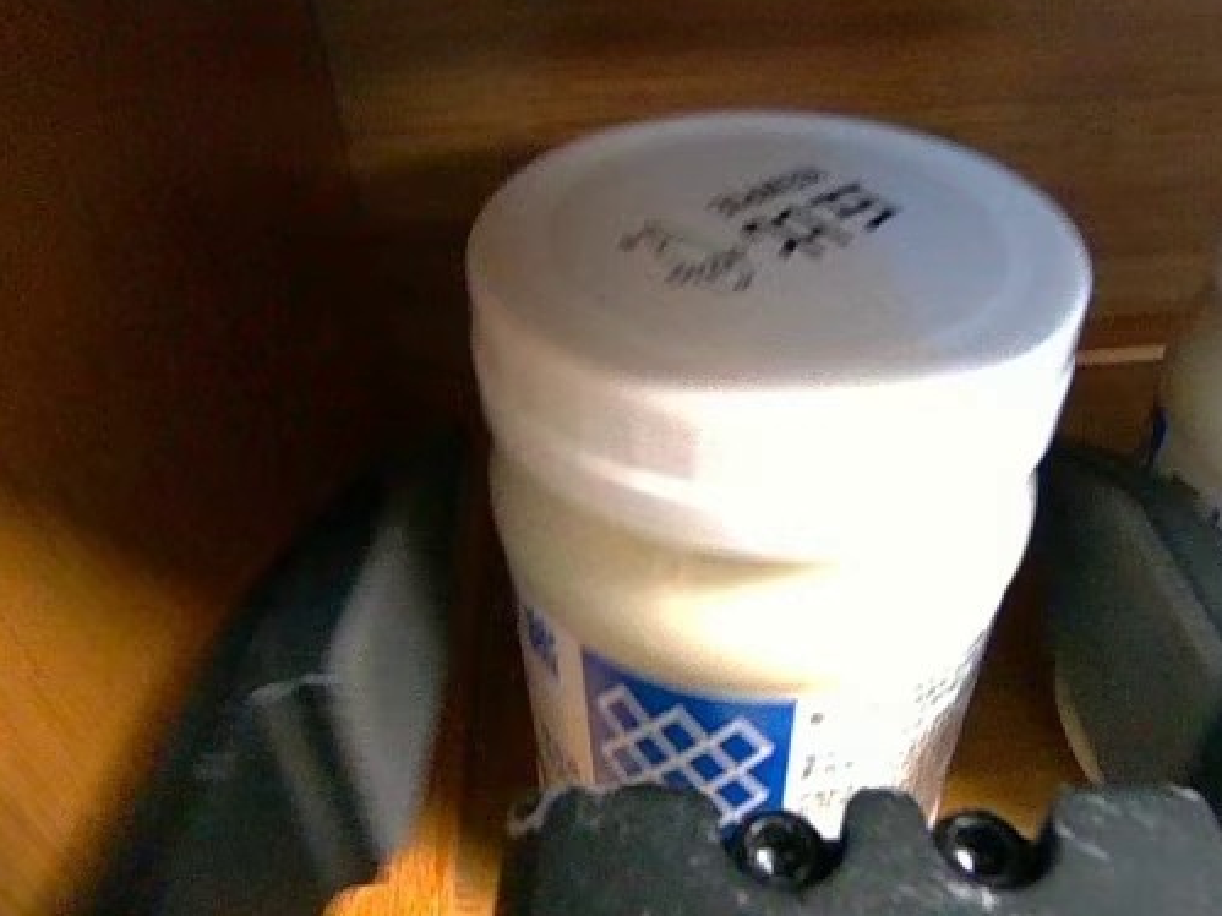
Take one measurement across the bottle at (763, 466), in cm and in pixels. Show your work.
True size ≈ 4.8 cm
Opposite edges: (489, 422), (1033, 510)
Size in pixels = √((1033 - 489)² + (510 - 422)²) = 551 px
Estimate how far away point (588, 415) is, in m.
0.067
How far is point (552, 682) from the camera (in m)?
0.091
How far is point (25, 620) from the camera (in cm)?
7.5
